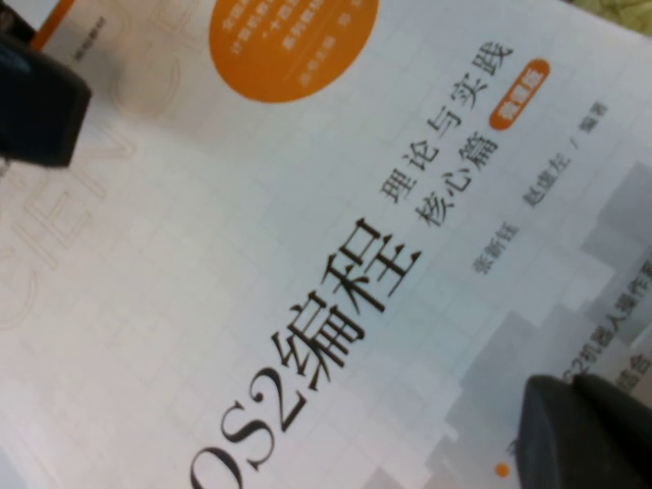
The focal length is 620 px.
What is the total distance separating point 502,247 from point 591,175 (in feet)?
0.074

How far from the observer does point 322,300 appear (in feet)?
0.451

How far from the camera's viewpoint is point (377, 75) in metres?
0.148

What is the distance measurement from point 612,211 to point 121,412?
4.75 inches

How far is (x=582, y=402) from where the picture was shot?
0.102 metres

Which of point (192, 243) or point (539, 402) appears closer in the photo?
point (539, 402)

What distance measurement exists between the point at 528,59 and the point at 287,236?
67mm

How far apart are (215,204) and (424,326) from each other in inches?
2.35

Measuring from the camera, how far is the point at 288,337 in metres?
0.139

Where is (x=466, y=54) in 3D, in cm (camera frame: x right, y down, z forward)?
(3.2, -4.7, 14.3)

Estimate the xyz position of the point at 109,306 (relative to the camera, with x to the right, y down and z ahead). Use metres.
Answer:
(-0.055, 0.012, 0.159)

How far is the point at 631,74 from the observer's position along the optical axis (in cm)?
13.2

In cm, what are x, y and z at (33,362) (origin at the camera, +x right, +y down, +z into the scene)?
(-7.6, 2.7, 16.3)

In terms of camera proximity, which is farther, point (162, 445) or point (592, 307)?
point (162, 445)

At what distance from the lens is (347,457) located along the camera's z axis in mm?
131

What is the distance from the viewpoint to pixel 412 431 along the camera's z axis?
12.8 cm

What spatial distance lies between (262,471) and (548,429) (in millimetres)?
65

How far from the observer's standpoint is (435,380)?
128 mm

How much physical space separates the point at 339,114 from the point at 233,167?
29mm

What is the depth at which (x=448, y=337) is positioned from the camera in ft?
0.421

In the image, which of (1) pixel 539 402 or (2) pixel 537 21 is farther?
(2) pixel 537 21
